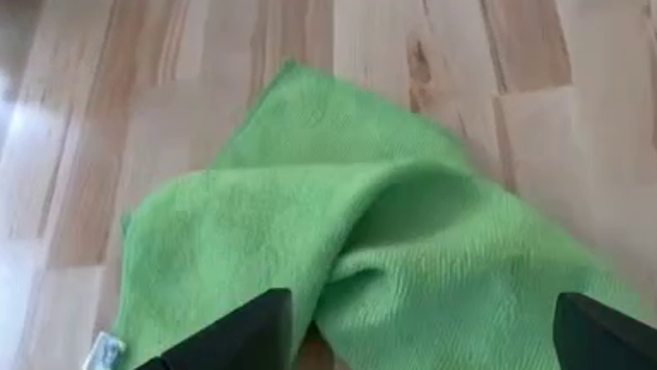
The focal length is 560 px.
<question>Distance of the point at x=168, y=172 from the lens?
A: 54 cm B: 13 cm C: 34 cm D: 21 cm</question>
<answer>C</answer>
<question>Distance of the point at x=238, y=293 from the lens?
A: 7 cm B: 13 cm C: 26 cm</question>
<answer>C</answer>
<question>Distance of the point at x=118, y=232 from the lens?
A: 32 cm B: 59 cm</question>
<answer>A</answer>
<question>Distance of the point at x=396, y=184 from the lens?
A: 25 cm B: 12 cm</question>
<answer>A</answer>
